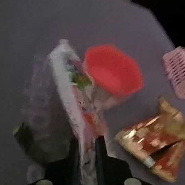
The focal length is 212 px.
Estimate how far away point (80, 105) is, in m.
0.127
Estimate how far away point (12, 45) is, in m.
0.228
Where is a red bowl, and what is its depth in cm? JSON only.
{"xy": [115, 73], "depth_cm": 24.6}
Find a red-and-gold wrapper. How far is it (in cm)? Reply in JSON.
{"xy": [156, 142], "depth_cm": 19.9}
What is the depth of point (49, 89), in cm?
21.3
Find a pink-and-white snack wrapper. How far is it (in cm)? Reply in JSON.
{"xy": [73, 94], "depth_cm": 12.7}
